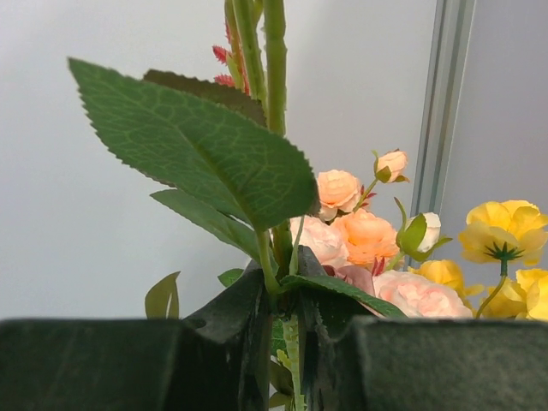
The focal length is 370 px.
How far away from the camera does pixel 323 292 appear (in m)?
0.10

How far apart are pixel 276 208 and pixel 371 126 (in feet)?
1.50

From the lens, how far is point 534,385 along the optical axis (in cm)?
2.9

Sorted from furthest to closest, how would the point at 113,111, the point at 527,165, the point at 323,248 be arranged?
the point at 527,165 > the point at 323,248 > the point at 113,111

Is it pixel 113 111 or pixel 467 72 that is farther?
pixel 467 72

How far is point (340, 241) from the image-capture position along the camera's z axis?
0.910ft

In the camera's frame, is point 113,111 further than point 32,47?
No

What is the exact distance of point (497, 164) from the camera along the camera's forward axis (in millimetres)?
430

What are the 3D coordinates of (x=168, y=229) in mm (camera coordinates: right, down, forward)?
(-132, 31, 470)

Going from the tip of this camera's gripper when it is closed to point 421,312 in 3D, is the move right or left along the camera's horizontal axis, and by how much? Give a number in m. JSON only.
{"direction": "right", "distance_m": 0.081}

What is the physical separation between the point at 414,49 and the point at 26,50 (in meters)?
0.45

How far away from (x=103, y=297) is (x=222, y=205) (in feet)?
1.50

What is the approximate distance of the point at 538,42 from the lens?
1.198 feet

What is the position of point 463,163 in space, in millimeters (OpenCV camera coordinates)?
(252, -55, 482)

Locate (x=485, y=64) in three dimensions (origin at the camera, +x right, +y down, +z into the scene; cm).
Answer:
(25.2, -16.7, 42.9)

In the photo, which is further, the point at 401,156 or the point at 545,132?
the point at 545,132

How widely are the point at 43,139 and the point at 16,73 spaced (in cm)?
6.7

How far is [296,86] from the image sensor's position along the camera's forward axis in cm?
47.2

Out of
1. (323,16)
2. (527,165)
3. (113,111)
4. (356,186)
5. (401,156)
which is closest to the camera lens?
(113,111)

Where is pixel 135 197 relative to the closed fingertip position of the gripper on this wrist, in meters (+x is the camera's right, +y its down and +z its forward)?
(-0.168, -0.030, 0.296)

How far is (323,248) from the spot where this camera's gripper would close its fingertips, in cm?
11.8

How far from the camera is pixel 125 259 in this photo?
1.539ft

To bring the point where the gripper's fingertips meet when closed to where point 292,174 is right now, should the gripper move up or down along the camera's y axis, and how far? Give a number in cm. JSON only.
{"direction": "up", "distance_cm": 2.7}

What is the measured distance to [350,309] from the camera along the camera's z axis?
0.08 metres

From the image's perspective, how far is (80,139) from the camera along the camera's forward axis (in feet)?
1.34

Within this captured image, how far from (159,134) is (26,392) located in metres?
0.05

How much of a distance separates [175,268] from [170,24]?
0.29 metres
